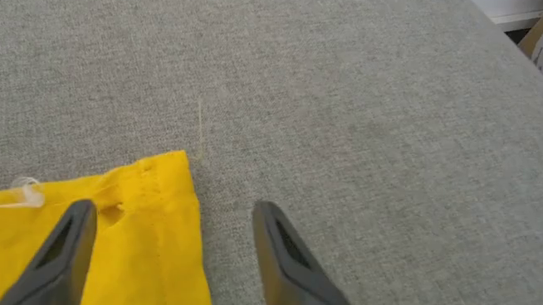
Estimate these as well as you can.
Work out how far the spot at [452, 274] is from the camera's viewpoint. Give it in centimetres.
16.7 cm.
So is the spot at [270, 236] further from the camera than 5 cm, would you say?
Yep.
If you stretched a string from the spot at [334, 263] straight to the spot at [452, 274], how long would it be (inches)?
1.8 in.
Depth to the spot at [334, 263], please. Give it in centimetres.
15.5 cm.
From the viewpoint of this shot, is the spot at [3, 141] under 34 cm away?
Yep.
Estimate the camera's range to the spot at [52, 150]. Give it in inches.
5.8 in.
